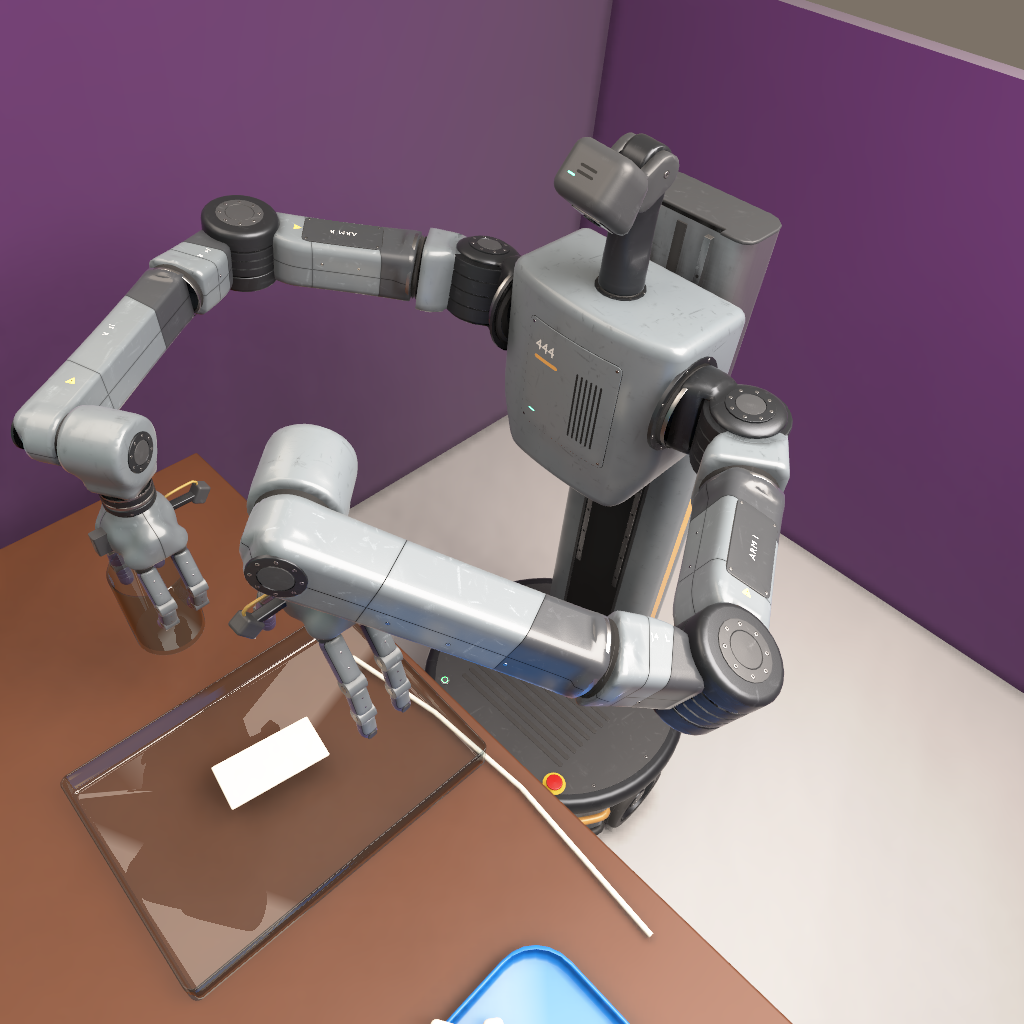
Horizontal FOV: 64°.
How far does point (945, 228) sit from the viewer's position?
180.0cm

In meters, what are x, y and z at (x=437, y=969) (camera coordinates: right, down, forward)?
(-0.091, 0.557, 1.001)

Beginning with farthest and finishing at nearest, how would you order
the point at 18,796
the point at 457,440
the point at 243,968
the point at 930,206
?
the point at 457,440, the point at 930,206, the point at 18,796, the point at 243,968

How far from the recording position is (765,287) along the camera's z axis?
7.178 feet

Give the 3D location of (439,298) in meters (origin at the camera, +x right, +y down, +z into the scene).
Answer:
(-0.108, -0.317, 1.221)

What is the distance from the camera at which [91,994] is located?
955 millimetres

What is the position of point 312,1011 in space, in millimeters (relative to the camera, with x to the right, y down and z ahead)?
(-233, 584, 961)

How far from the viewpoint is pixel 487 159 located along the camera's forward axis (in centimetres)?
209.1

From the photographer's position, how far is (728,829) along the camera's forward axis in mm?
1911

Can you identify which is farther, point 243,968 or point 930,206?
point 930,206

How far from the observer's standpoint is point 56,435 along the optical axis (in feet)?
2.90

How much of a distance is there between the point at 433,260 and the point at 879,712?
5.598 feet

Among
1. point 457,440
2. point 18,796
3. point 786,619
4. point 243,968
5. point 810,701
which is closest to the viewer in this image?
point 243,968

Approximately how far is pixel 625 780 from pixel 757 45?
167.5 centimetres

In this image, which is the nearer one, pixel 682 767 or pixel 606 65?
pixel 682 767

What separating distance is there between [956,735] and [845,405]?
90.4 centimetres

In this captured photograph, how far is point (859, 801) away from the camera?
1.98 meters

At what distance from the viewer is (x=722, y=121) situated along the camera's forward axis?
2045mm

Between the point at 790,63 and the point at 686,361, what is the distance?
4.148 ft

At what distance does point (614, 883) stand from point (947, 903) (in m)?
1.19

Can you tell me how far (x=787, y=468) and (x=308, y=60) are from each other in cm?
126.3

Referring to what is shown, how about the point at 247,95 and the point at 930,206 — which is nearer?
the point at 247,95

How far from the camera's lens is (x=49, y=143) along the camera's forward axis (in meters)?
1.34
